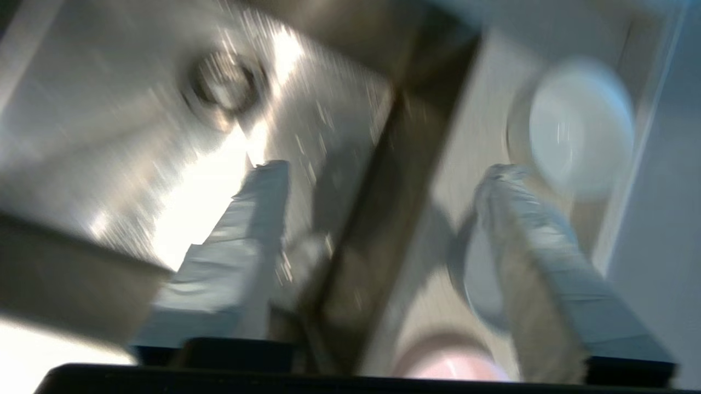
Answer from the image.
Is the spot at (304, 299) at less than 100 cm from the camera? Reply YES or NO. YES
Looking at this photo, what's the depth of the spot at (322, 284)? 50.0 cm
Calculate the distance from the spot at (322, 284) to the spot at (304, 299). 3.1 cm
